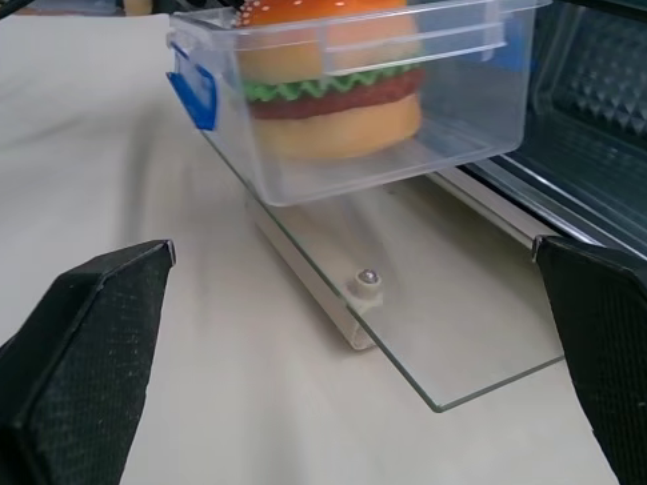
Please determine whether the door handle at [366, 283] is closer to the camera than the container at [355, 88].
No
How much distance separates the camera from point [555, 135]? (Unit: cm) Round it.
46 centimeters
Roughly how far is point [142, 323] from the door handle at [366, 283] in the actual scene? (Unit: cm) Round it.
18 centimeters
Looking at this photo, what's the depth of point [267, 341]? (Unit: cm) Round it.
25 centimeters
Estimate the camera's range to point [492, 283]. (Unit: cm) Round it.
31 centimeters
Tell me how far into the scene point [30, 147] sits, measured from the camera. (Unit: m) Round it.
0.39 meters
